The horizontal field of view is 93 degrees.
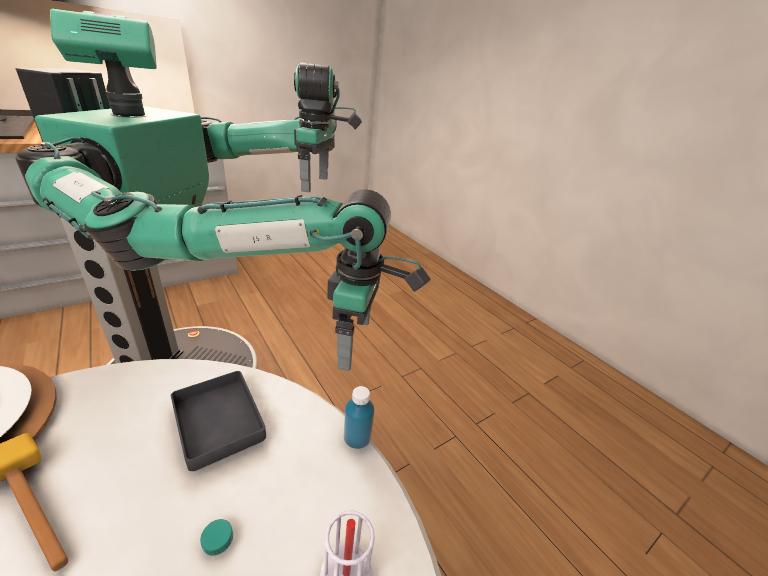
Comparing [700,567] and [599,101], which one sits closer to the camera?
[700,567]

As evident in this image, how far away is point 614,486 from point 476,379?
0.711m

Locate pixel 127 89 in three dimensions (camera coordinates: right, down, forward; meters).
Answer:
(-0.630, -0.487, 0.890)

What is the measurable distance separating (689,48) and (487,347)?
1656mm

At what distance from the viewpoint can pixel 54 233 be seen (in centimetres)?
192.1

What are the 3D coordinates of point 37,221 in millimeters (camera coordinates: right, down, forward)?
(-1776, -341, 1859)

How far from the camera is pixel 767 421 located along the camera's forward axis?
5.260 feet

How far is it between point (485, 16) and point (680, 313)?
6.837ft

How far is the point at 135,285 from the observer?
1212mm

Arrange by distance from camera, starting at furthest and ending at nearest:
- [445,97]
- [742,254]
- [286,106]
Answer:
[286,106] > [445,97] > [742,254]

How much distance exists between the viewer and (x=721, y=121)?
1513 millimetres

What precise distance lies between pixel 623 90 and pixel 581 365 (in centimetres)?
145.5

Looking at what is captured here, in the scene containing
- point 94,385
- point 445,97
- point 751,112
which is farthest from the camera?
point 445,97

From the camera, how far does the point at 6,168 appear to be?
67.15 inches

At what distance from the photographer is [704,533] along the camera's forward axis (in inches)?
53.25

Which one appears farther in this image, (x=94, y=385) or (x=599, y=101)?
(x=599, y=101)

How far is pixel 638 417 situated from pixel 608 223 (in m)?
1.009

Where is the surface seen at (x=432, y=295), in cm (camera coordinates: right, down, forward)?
(34.9, 5.4, 260.8)

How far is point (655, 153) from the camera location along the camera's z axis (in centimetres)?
172.5

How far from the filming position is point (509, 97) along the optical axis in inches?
90.02

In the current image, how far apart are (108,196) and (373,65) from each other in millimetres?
3323

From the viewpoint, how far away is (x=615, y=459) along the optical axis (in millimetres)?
1588

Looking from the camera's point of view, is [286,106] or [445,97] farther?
[286,106]
